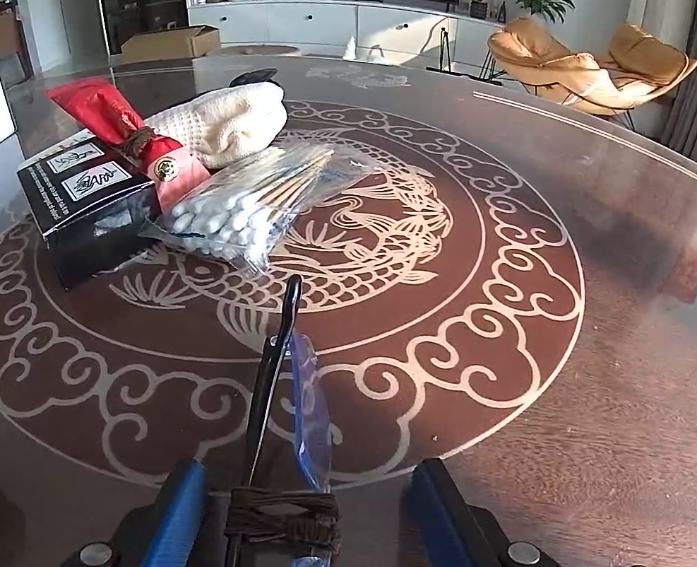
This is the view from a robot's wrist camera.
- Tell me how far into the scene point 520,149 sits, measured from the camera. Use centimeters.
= 32.5
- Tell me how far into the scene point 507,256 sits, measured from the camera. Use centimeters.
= 21.2
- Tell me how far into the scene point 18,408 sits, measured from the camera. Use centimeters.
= 12.6
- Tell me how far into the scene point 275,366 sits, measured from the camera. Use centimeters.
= 14.5
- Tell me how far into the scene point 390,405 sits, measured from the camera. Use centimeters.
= 14.2
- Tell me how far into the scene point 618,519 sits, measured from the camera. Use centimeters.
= 11.2
